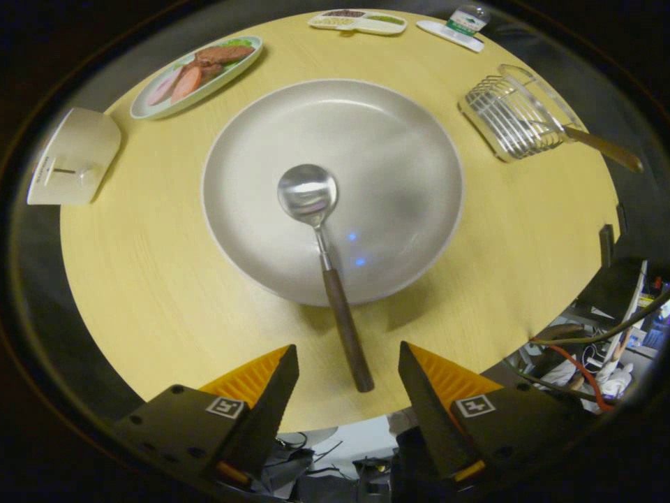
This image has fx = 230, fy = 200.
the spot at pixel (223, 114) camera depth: 0.18 meters
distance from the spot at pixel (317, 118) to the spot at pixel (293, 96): 0.03 meters
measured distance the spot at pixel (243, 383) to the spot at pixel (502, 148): 0.30 meters
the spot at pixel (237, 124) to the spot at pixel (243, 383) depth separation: 0.07 meters
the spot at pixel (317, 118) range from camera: 0.17 meters
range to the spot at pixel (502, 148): 0.16 meters
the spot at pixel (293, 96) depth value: 0.16 meters
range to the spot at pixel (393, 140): 0.18 meters
